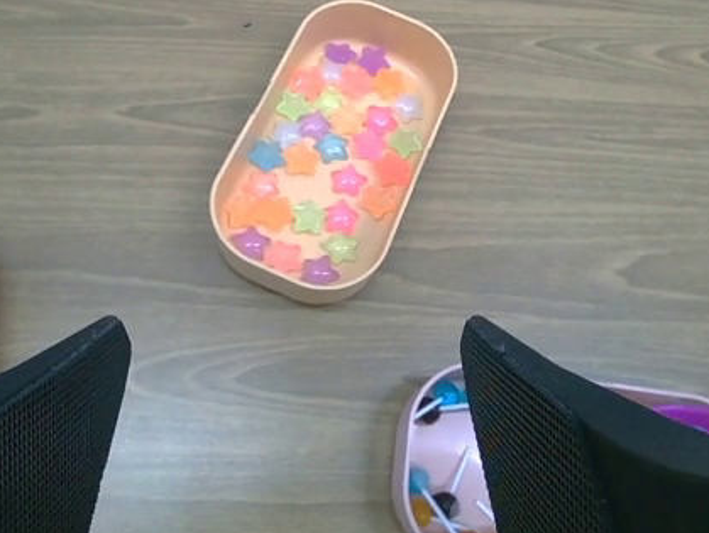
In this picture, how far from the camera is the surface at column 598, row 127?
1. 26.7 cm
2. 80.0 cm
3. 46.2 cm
3. 46.2 cm
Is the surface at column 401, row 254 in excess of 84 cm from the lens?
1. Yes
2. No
2. No
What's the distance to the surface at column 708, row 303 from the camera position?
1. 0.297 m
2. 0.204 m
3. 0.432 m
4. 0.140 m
3. 0.432 m
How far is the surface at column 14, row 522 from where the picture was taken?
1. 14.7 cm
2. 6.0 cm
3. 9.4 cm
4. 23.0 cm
3. 9.4 cm
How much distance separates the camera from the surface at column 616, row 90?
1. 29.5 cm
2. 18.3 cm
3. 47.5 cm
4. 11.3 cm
3. 47.5 cm
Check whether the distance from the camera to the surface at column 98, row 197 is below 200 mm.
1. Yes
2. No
2. No
